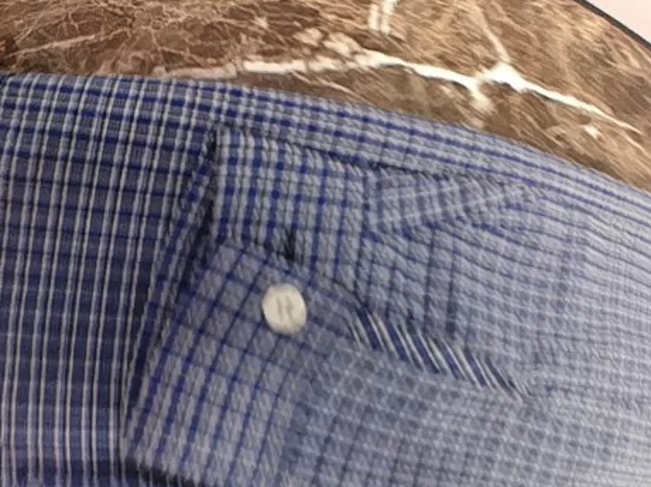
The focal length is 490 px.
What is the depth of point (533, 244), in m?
0.183
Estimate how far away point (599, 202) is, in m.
0.198
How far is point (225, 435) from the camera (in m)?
0.138
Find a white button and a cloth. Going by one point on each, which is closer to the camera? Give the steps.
White button: pixel (285, 311), depth ≈ 14.7 cm
Cloth: pixel (545, 364), depth ≈ 18.1 cm
Depths: 14.7 < 18.1
Closer: white button
